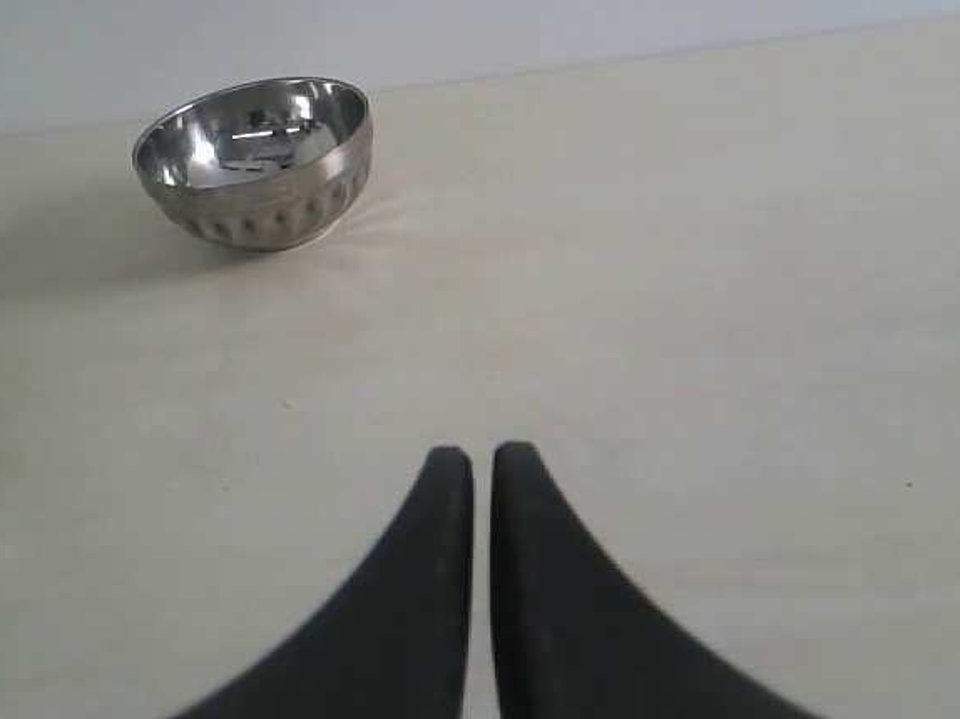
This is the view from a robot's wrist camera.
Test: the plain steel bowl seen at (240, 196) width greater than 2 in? yes
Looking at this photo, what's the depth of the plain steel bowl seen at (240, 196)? about 16.7 in
